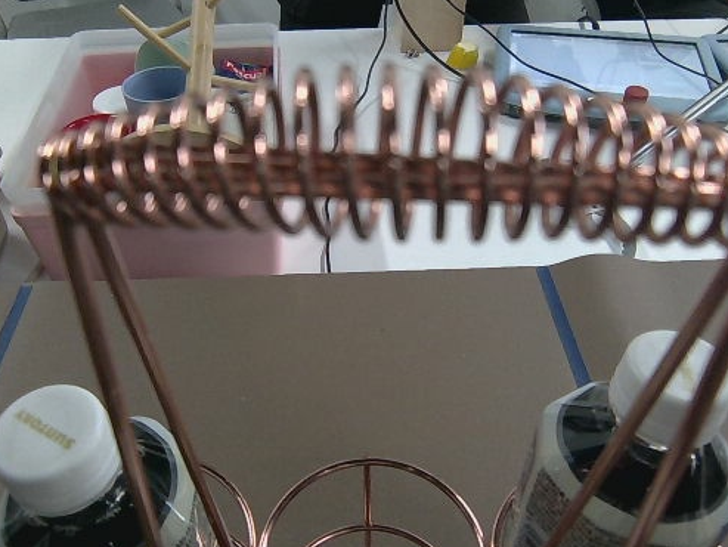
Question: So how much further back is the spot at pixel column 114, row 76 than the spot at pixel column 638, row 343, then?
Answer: approx. 0.62 metres

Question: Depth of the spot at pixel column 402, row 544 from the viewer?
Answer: approx. 0.37 metres

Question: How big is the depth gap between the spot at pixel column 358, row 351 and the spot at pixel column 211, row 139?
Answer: approx. 0.39 metres

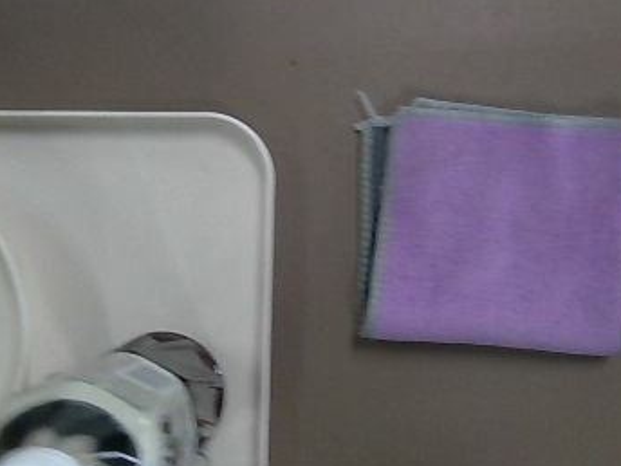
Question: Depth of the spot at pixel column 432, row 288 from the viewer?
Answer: approx. 0.41 metres

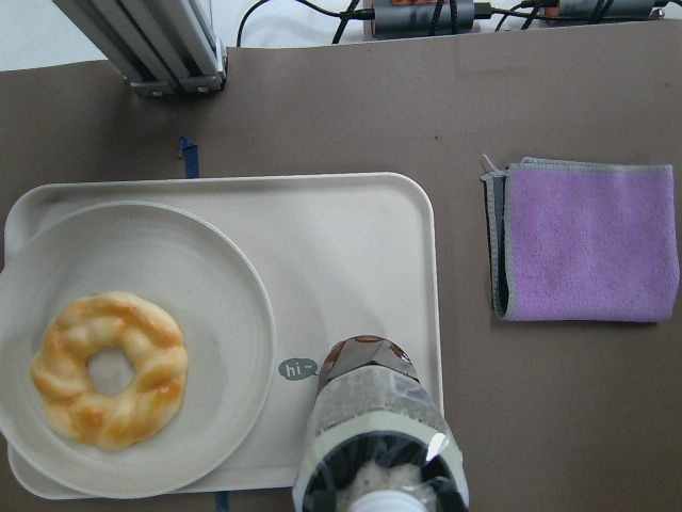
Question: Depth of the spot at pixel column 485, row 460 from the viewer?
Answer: approx. 0.37 metres

